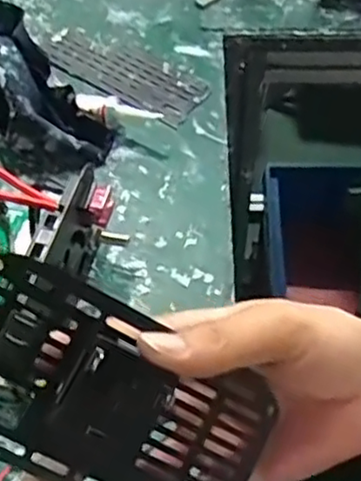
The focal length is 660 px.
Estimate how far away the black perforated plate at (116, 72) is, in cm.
53.0
